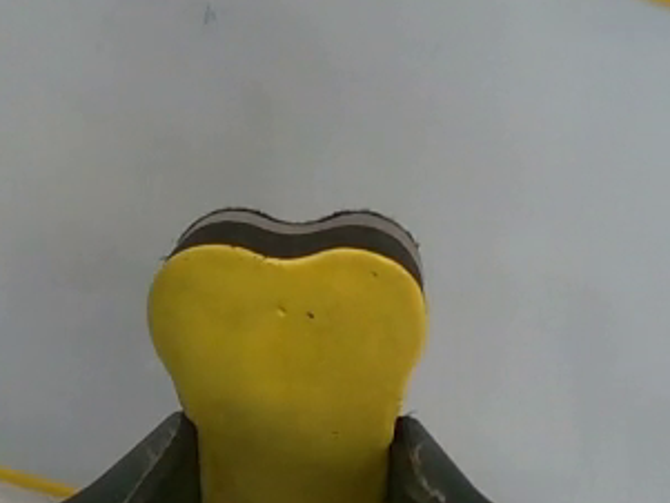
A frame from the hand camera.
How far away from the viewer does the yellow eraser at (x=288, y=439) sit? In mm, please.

It's about 129 mm away.

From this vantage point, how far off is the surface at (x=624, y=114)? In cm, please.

Estimated at 20.6 cm.

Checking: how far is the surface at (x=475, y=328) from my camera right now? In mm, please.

It's about 238 mm away.

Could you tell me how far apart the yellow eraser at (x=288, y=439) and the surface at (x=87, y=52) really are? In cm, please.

I get 11.9 cm.

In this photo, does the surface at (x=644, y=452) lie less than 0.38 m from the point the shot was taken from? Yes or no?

Yes

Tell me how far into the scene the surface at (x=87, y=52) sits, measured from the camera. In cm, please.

Its depth is about 20.7 cm.

